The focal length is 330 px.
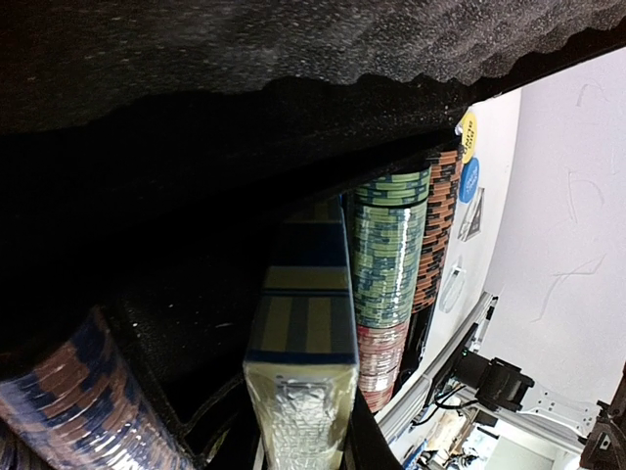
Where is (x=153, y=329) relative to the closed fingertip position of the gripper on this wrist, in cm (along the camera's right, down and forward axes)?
(-5.3, -1.7, 1.4)

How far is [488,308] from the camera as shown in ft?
2.104

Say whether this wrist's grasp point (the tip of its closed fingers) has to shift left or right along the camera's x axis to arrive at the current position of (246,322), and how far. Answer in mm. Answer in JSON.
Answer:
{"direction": "left", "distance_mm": 24}

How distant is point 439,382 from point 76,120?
58.5cm

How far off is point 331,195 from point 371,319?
0.086 m

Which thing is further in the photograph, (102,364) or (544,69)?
(544,69)

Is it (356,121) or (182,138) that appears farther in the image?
(356,121)

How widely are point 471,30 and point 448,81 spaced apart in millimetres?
55

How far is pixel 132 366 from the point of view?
0.083 metres

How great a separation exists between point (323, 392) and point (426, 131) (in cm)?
12.7

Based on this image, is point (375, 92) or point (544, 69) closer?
point (375, 92)

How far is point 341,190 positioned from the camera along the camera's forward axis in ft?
0.342

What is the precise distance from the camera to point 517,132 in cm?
50.0

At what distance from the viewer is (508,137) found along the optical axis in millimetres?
432

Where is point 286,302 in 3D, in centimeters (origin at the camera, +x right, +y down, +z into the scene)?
(-0.4, 1.6, 7.0)

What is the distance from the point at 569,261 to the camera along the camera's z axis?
0.499 metres

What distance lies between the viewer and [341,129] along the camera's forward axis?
3.74 inches

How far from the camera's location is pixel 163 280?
0.105 meters

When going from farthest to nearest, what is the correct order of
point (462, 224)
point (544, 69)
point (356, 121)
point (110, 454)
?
point (462, 224), point (544, 69), point (356, 121), point (110, 454)

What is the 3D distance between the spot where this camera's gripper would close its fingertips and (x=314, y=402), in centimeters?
4.1

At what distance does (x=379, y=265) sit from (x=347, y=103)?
79mm

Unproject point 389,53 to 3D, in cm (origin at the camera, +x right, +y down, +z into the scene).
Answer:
(2.5, -5.1, 8.5)

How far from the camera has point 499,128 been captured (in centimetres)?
38.0

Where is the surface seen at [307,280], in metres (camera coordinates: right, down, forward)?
(0.001, 0.012, 0.077)

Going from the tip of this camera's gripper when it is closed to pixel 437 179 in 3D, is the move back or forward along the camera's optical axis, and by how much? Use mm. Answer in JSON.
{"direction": "forward", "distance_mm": 66}

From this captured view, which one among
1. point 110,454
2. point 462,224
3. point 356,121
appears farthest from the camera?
point 462,224

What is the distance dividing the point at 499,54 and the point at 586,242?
0.561m
